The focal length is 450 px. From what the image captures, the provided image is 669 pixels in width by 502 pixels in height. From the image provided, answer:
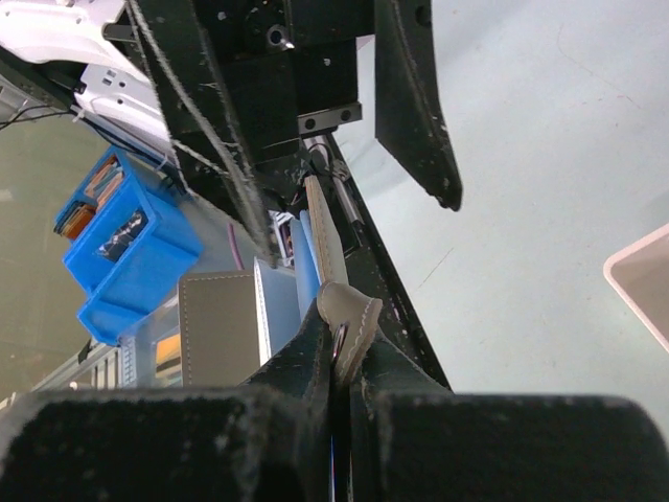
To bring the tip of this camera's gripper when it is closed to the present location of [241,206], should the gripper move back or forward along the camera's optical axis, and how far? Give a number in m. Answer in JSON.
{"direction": "forward", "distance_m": 0.032}

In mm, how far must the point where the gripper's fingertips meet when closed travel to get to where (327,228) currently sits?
26

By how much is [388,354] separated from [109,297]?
72.2 cm

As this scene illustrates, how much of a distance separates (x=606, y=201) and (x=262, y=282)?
0.391 m

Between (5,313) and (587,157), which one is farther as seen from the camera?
(5,313)

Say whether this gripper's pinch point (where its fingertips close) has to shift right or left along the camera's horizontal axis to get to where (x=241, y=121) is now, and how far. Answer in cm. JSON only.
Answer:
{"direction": "left", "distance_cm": 4.6}

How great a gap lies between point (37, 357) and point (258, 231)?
1723 mm

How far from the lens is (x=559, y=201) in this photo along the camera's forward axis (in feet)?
1.530

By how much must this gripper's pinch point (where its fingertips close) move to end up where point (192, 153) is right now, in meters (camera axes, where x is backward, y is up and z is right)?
(-0.041, 0.059, -0.062)

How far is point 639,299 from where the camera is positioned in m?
0.387

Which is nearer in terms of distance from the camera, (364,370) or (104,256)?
(364,370)

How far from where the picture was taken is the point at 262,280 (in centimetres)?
20.2

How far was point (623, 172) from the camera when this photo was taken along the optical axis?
0.441 metres

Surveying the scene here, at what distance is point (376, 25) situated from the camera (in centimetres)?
19.5

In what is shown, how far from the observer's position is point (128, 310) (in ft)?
2.431

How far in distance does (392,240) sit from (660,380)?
0.310 meters

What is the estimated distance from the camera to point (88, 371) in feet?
2.674

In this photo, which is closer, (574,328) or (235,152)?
(235,152)

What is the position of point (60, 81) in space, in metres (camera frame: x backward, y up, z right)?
(-0.467, 0.176, -0.283)

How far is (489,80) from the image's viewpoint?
1.889ft

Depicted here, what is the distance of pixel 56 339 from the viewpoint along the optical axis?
5.140ft

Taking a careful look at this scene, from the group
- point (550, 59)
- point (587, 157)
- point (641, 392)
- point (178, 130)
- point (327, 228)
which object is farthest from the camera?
point (550, 59)

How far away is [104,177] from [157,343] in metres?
0.345

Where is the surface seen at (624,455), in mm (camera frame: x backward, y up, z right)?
(-31, -14, 20)

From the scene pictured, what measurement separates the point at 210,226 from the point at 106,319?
226 millimetres

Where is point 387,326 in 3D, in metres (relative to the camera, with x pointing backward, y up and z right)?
(-0.525, -0.089, 0.062)

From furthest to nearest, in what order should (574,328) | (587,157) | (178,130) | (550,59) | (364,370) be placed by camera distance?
(550,59)
(587,157)
(574,328)
(178,130)
(364,370)
